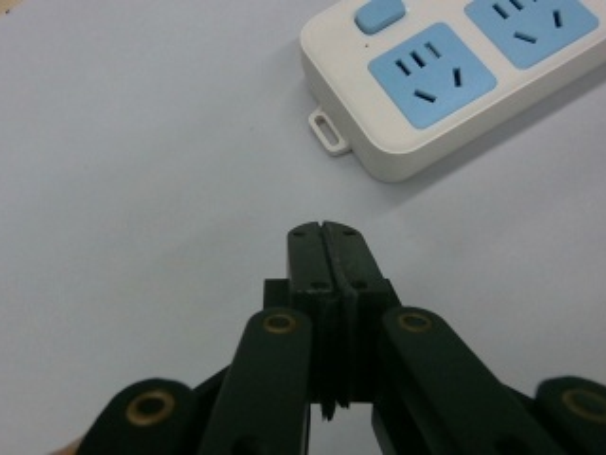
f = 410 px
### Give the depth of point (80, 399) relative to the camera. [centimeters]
Approx. 16.2 cm

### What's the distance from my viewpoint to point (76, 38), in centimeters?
Approx. 21.5 cm

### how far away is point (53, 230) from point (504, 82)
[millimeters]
Approx. 197 mm

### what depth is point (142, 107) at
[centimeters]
Approx. 19.8 cm

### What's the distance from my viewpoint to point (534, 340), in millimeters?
Approx. 152 mm

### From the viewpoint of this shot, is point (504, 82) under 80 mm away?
Nope

